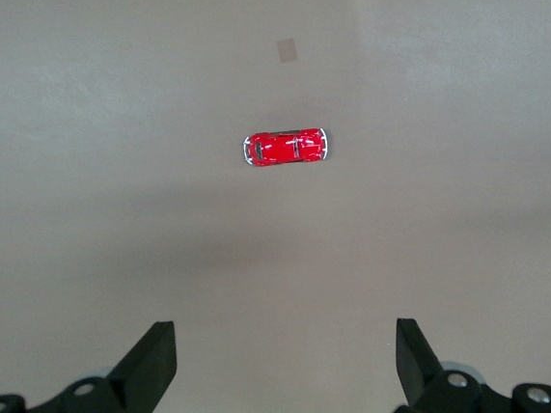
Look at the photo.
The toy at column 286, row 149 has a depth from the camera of 52.0 cm.
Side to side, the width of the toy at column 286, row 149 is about 4.2 cm.
